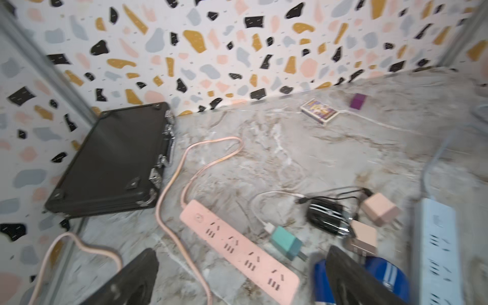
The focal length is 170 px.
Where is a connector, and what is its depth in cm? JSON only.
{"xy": [285, 242], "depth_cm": 27.3}
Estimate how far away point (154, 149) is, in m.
0.395
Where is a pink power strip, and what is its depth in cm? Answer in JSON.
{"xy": [255, 263], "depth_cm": 26.8}
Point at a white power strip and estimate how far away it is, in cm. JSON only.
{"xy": [436, 270], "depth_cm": 24.4}
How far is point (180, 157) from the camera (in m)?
0.447
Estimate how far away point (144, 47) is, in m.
0.434
